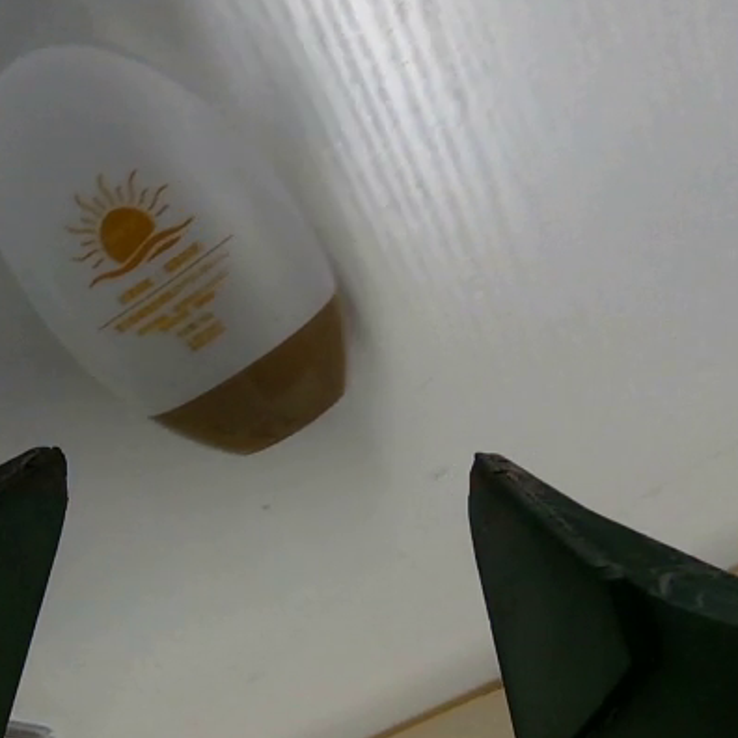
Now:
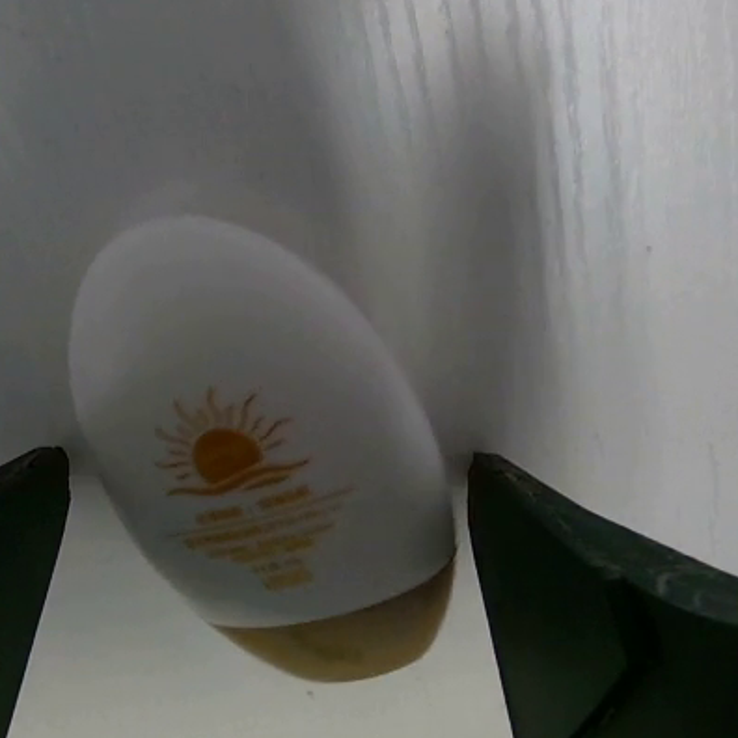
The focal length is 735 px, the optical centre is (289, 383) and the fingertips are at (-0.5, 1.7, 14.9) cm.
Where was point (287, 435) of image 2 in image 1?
[169, 199]
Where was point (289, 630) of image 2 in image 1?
[218, 392]
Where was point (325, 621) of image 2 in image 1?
[246, 371]
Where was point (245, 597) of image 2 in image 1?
[175, 370]
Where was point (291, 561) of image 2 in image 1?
[204, 317]
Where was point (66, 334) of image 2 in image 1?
out of view
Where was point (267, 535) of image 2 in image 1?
[178, 297]
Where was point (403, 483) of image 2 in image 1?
[270, 217]
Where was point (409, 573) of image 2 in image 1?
[304, 300]
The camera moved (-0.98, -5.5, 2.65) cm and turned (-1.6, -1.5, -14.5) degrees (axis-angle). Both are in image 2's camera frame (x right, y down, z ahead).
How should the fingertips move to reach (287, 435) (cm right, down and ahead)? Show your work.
Same point in image 1: (169, 199)
Lens distortion: small
Corrected for the turn = (169, 199) rotated by (1.6, 1.5, 14.5) degrees = (240, 156)
Shift in y = 156 - 435 = -279 px
Pixels from centre = 156 - 383 = -227 px
Depth = (focal length * move down - pixels from centre * move ahead) / shift = (735 * (-5.5) - (-227) * 2.65) / (-279) = (-4042.5 - (-601.55)) / (-279) = -3440.95 / (-279) = 12.3 cm
Right of the camera = (x - centre x) * depth / focal length = (287 - 289) * 12.3 / 735 = 0.0 cm
Down from the camera = (y - centre y) * depth / focal length = (435 - 383) * 12.3 / 735 = 0.9 cm
Offset = (right, down, depth) - fingertips = (0.0, 0.9, 12.3) - (-0.5, 1.7, 14.9) = (0.5, -0.8, -2.6) cm
Would the fingertips close on that exact spot? no
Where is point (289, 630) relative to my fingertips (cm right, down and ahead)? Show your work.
Same point in image 1: (218, 392)
Lens distortion: small
Corrected for the turn = (218, 392) rotated by (1.6, 1.5, 14.5) degrees = (240, 356)
Shift in y = 356 - 630 = -274 px
Pixels from centre = 356 - 383 = -27 px
Depth = (focal length * move down - pixels from centre * move ahead) / shift = (735 * (-5.5) - (-27) * 2.65) / (-274) = (-4042.5 - (-71.55)) / (-274) = -3970.95 / (-274) = 14.5 cm
Right of the camera = (x - centre x) * depth / focal length = (289 - 289) * 14.5 / 735 = 0.0 cm
Down from the camera = (y - centre y) * depth / focal length = (630 - 383) * 14.5 / 735 = 4.9 cm
Offset = (right, down, depth) - fingertips = (0.0, 4.9, 14.5) - (-0.5, 1.7, 14.9) = (0.5, 3.2, -0.4) cm
Would the fingertips close on that exact spot? maybe
